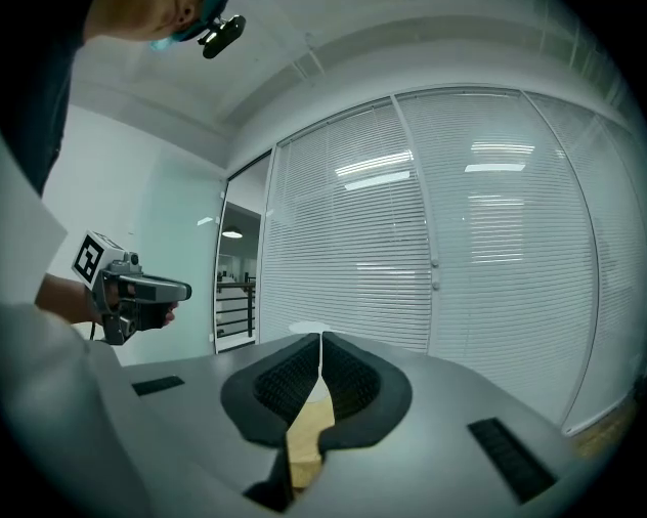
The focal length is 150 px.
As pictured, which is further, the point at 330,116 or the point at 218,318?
the point at 218,318

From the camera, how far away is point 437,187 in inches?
24.59

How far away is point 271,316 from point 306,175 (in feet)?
3.54

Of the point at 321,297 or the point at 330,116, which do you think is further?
the point at 330,116

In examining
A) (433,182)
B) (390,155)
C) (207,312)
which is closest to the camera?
(433,182)

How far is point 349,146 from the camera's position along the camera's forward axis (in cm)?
91.8

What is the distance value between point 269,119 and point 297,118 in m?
0.60

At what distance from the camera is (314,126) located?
1.08m

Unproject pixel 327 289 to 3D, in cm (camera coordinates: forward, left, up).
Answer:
(88.5, -2.1, -17.5)

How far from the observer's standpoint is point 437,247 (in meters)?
0.61

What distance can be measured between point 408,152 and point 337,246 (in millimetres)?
700

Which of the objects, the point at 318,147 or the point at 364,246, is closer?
the point at 364,246

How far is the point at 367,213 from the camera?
0.82 m

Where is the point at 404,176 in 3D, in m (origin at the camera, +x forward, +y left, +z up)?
(0.721, -0.442, 0.447)

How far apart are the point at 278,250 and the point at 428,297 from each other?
0.97m

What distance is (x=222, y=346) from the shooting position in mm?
1813

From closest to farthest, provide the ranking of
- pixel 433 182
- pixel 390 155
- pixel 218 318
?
pixel 433 182 → pixel 390 155 → pixel 218 318

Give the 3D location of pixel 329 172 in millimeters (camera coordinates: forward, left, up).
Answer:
(976, -38, 594)

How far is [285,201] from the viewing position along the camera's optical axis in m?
1.14

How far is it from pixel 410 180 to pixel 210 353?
102.05 inches

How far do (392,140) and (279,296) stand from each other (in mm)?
1264

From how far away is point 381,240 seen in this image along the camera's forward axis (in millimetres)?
762

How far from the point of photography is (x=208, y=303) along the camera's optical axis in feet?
5.16
